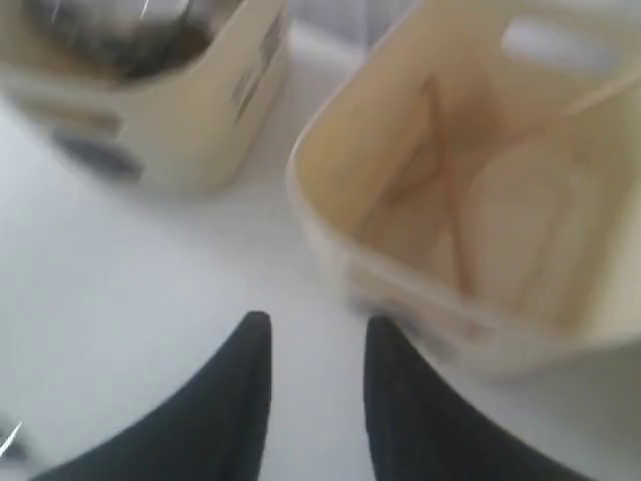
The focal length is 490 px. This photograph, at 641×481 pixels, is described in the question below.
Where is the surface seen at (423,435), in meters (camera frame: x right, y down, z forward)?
(0.014, 0.030, 0.069)

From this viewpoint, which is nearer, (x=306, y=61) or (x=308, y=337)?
(x=308, y=337)

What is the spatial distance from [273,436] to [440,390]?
25.0 cm

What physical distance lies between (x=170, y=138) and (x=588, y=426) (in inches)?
12.39

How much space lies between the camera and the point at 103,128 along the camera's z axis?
1.021ft

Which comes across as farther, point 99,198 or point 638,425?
point 99,198

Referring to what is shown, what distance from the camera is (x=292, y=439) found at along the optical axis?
0.999 ft

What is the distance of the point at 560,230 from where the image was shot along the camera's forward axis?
351mm

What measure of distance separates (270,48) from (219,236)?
0.485 ft

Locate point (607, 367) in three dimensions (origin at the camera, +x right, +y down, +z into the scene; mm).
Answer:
(183, 95, 317)

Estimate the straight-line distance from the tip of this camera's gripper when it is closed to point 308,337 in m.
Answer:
0.222

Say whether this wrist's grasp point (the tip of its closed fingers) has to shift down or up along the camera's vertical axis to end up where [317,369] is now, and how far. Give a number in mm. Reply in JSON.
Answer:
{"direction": "down", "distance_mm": 67}

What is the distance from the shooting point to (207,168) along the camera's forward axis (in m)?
0.372

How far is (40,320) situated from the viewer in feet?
1.155

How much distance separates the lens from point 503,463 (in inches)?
2.39

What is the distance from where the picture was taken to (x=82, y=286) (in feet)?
1.190

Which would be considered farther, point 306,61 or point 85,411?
point 306,61

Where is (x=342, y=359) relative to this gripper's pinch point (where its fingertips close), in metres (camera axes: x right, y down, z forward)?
(0.016, 0.062, 0.208)

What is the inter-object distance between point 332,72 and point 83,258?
0.861 ft

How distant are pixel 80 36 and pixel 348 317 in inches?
11.16

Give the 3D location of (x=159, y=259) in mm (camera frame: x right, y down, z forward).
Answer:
(-119, 30, 370)

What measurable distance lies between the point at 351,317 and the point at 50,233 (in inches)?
9.45

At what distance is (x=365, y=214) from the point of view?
0.357m

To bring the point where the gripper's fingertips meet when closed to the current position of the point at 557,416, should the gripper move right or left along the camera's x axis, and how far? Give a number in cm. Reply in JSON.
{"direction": "right", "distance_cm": 14.6}

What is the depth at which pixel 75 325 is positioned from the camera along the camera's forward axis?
34.8 centimetres
